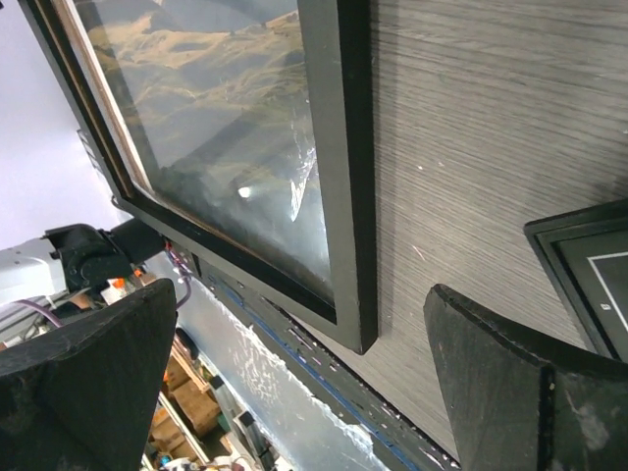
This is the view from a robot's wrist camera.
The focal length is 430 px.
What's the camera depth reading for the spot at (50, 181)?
The camera is 78.4 centimeters from the spot at (50, 181).
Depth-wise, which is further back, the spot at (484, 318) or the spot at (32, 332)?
That would be the spot at (32, 332).
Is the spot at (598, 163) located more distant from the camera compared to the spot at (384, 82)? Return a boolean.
False
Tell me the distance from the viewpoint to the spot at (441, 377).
Close to 13.2 centimeters.
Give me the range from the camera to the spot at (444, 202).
It's 19.2 centimeters away.
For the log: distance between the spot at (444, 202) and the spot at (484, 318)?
~9.4 centimeters
